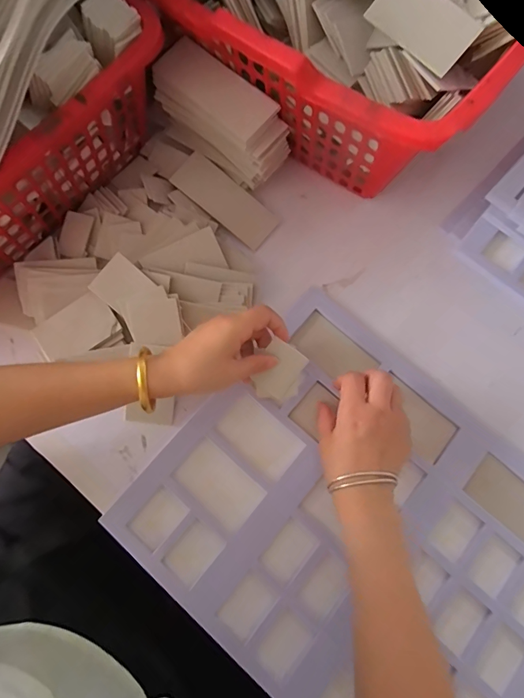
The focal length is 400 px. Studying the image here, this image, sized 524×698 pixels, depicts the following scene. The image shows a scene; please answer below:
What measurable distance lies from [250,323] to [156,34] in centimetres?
29.0

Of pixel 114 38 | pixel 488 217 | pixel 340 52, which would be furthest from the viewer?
pixel 488 217

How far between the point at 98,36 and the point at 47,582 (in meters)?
0.552

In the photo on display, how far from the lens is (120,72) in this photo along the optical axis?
1.151ft

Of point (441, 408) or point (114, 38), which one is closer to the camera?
point (114, 38)

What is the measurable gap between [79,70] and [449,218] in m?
0.443

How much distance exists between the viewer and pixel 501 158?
53.2cm

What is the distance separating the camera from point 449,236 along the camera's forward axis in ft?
1.607

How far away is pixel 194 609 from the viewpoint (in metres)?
0.402

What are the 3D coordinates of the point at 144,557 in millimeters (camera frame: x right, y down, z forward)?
(-120, 211, 412)

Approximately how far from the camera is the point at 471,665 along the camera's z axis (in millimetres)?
413

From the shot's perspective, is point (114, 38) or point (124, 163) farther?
point (124, 163)

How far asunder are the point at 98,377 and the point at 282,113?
0.348 meters

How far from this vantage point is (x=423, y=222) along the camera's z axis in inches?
19.87

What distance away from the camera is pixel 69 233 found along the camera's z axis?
46.1 centimetres

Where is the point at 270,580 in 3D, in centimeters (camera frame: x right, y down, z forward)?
(0.8, 23.2, 41.3)

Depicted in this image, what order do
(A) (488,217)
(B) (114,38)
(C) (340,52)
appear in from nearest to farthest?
(B) (114,38) → (C) (340,52) → (A) (488,217)

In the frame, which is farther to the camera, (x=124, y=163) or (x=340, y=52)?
(x=124, y=163)

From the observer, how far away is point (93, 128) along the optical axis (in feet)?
1.291

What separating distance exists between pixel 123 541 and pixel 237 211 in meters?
0.398

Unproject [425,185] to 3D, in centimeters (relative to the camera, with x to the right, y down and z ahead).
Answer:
(21.7, -21.9, 52.3)

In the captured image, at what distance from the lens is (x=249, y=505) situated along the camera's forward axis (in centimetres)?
42.6

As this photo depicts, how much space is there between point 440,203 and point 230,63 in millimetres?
309
